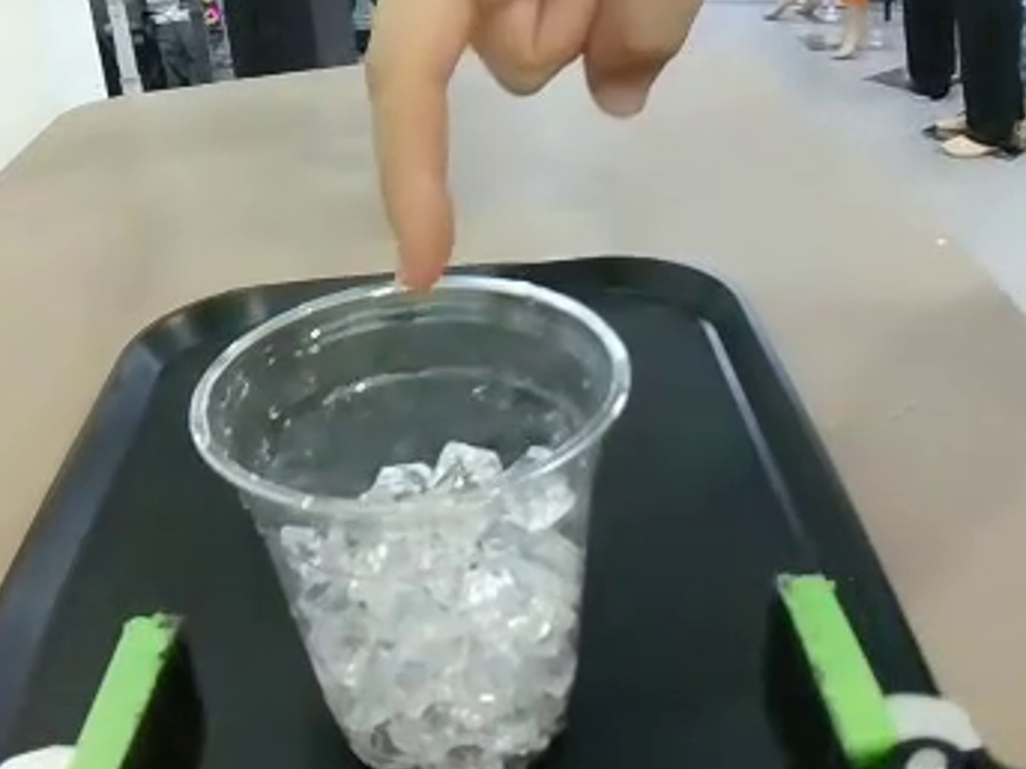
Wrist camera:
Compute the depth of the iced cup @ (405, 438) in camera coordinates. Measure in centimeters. 26.2 cm
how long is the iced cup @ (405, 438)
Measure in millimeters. 110 mm
